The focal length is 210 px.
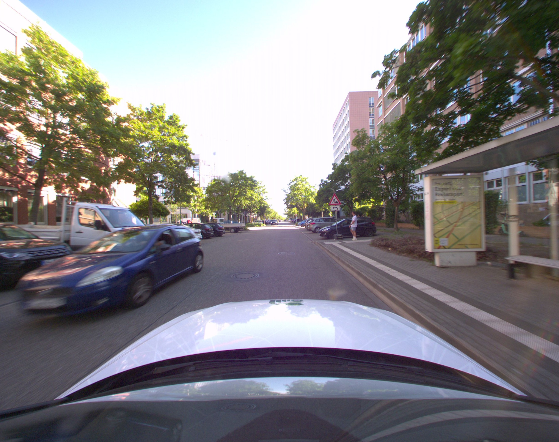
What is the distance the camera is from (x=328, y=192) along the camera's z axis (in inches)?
1157

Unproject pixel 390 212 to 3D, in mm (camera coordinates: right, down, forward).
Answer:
(12057, -824, 23454)

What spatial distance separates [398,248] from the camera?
7.52 meters

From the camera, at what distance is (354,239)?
12.2 meters

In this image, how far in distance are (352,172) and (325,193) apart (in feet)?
35.9

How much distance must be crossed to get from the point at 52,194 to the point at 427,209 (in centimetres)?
2439

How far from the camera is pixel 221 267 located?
683 cm

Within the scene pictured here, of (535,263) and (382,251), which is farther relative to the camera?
(382,251)

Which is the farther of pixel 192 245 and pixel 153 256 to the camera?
pixel 192 245

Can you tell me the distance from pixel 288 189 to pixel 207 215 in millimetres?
20374

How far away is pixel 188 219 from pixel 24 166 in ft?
112

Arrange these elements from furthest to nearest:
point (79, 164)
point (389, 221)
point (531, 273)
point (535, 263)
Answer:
1. point (389, 221)
2. point (79, 164)
3. point (531, 273)
4. point (535, 263)

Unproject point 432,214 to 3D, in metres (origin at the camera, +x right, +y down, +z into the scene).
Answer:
(3.72, -0.12, 5.23)

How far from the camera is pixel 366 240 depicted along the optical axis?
38.0 ft

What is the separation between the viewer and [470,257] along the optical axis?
19.3ft

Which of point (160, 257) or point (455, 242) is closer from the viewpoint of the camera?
point (160, 257)

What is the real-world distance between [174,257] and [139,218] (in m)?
5.60

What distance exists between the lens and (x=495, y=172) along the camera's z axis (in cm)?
1700

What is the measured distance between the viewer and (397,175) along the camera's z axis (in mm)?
16834

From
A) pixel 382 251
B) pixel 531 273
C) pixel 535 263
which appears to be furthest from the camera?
pixel 382 251

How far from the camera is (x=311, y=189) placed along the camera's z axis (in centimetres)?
5315

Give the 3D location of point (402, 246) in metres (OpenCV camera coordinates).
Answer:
(4.21, 0.94, 7.43)

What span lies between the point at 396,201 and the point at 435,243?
1254 centimetres
